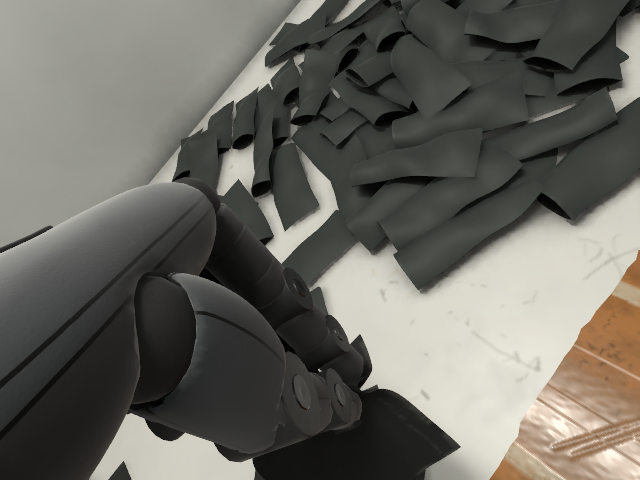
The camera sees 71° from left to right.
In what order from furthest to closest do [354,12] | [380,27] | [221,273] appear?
[354,12] > [380,27] > [221,273]

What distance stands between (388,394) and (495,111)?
0.910 ft

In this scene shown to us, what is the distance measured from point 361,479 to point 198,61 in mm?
665

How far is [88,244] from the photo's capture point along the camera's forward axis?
81 mm

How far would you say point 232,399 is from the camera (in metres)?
0.09

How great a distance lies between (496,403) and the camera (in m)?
0.27

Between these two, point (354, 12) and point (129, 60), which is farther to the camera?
point (129, 60)

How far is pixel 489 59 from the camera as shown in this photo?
15.97 inches

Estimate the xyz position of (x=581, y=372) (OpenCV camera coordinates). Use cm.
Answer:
(14.6, 7.4, 25.0)

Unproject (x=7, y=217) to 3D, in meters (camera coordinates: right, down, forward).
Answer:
(-0.431, -0.031, 0.618)

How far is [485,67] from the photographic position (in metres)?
0.39

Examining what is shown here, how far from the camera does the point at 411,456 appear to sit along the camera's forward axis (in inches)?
7.33

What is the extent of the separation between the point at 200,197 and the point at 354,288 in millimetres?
260

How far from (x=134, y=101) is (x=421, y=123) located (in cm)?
46.2

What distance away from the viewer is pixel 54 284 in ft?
0.23

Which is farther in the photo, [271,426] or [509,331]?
[509,331]

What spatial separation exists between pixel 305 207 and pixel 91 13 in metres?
0.42

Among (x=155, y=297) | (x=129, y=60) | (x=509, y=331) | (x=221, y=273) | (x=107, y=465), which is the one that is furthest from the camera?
(x=129, y=60)

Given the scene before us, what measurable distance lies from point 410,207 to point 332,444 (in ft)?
0.71

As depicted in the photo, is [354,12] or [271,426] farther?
[354,12]

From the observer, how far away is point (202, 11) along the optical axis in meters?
0.67

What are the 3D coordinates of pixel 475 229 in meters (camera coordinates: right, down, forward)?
(0.111, -0.007, 0.319)

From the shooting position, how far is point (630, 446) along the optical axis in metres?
0.22
